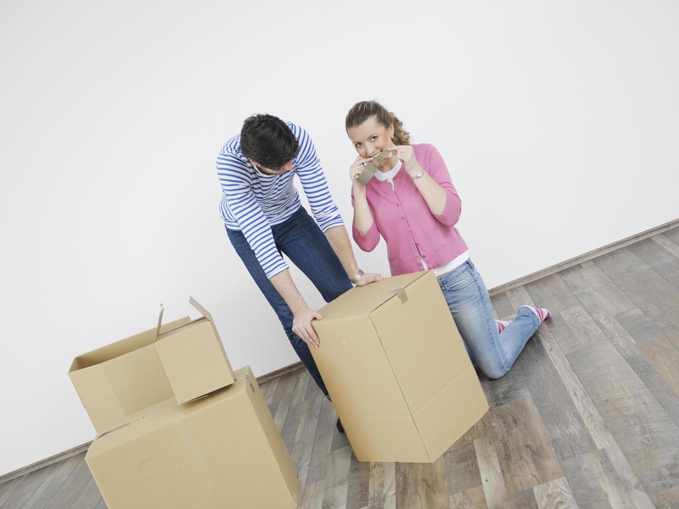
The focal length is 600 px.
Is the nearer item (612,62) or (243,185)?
(243,185)

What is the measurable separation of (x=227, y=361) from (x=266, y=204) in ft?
1.99

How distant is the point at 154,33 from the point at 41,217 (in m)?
1.03

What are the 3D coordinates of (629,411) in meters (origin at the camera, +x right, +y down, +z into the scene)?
(0.77, 0.42, 1.60)

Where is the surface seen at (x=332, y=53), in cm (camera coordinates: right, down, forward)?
(-3, -92, 275)

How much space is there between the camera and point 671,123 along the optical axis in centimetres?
283

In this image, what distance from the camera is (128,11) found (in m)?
2.73

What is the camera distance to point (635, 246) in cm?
284

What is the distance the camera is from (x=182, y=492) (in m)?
1.64

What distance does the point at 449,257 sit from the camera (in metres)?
2.01

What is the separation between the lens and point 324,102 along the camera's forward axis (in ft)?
9.09

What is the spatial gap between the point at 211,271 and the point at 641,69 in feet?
7.38

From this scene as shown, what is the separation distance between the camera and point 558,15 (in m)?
2.72

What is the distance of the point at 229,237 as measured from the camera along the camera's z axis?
2105 millimetres

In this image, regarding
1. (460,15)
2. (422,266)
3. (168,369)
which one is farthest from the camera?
(460,15)

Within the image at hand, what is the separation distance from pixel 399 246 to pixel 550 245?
3.99 feet

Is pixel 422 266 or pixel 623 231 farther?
pixel 623 231

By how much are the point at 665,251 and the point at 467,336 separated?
1.19 m

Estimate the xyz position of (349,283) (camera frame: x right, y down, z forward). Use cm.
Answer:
(4, 11, 216)

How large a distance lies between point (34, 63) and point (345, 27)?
4.76 ft

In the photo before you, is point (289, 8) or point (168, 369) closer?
point (168, 369)

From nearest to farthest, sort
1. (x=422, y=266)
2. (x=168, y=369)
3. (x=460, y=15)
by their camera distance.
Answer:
(x=168, y=369)
(x=422, y=266)
(x=460, y=15)

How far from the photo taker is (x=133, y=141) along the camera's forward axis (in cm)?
282
